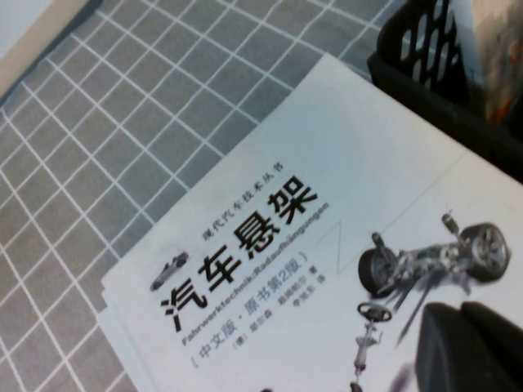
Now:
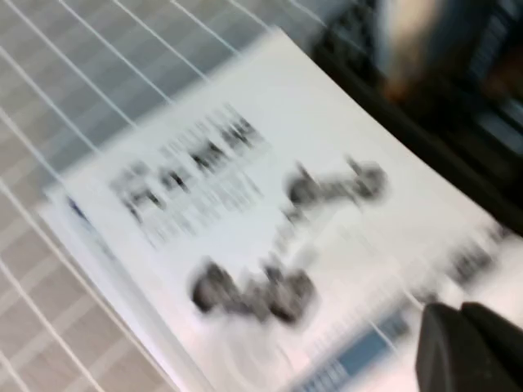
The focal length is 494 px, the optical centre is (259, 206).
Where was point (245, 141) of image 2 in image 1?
[301, 209]
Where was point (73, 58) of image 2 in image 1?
[137, 134]
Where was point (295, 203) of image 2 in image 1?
[371, 291]
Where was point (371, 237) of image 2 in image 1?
hidden
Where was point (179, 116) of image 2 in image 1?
[223, 187]
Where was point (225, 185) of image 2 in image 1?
[279, 271]
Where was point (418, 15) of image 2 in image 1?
out of view
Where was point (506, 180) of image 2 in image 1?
out of view
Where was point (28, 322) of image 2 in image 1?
out of view
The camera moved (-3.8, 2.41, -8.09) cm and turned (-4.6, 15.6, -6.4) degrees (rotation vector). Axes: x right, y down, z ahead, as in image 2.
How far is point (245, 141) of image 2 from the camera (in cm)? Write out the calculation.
Same point in image 1: (301, 209)
Lens distortion: small
With the camera's turn undone = (301, 209) rotated by (4.6, -15.6, 6.4) degrees = (167, 166)
Parallax in x = 167 - 245 = -78 px
Pixels from centre = 167 - 259 = -92 px
Depth = (focal length * move right - pixels from centre * move ahead) / parallax = (494 * (-3.8) - (-92) * (-8.09)) / (-78) = (-1877.2 - 744.28) / (-78) = -2621.48 / (-78) = 33.6 cm
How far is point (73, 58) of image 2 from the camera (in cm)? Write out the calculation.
Same point in image 1: (137, 134)
Lens distortion: small
With the camera's turn undone = (137, 134) rotated by (4.6, -15.6, 6.4) degrees = (-11, 59)
Parallax in x = -11 - 73 = -84 px
Pixels from centre = -11 - 259 = -270 px
Depth = (focal length * move right - pixels from centre * move ahead) / parallax = (494 * (-3.8) - (-270) * (-8.09)) / (-84) = (-1877.2 - 2184.3) / (-84) = -4061.5 / (-84) = 48.4 cm
